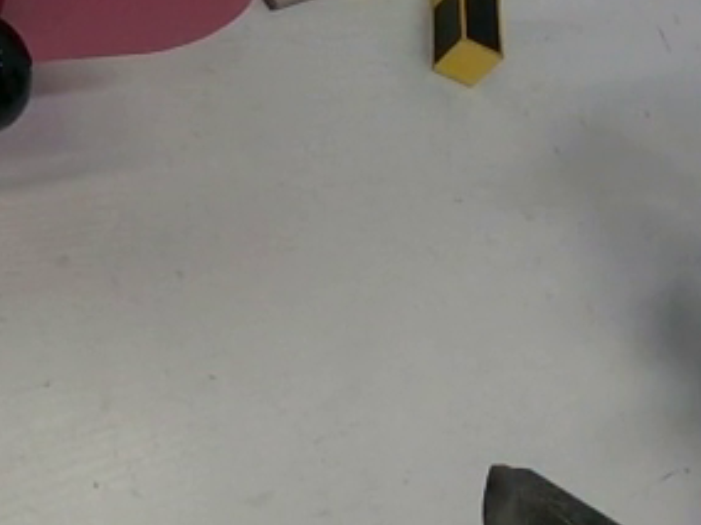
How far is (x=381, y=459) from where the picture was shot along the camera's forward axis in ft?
1.136

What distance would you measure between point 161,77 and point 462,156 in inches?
5.58

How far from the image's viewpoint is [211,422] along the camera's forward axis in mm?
315

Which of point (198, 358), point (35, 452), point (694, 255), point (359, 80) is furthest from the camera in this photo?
point (694, 255)

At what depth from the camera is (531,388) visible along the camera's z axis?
1.321 ft

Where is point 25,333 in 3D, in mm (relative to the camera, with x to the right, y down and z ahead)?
(-101, 22, 293)

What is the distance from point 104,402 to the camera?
0.976ft

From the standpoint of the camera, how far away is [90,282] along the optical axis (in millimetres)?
313

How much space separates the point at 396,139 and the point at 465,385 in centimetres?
11.0

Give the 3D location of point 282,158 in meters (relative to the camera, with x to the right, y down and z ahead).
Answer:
(-0.027, -0.039, 0.382)

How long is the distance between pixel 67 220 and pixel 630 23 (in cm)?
36.4

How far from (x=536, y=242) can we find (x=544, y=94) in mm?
88

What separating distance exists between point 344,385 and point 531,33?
239mm

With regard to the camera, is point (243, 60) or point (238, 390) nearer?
point (238, 390)

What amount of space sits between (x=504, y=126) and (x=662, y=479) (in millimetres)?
173

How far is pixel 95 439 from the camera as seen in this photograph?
29.0 centimetres

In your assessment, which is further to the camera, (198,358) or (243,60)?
(243,60)

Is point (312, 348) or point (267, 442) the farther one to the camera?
point (312, 348)

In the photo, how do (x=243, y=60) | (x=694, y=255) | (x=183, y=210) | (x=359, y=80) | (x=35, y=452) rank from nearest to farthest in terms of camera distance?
(x=35, y=452)
(x=183, y=210)
(x=243, y=60)
(x=359, y=80)
(x=694, y=255)

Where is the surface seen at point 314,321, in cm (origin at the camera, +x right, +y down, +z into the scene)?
(-1.3, 2.2, 35.6)

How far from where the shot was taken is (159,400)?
30.8 centimetres

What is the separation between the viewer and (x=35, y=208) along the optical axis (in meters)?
0.314

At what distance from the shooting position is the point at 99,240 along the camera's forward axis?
322 millimetres
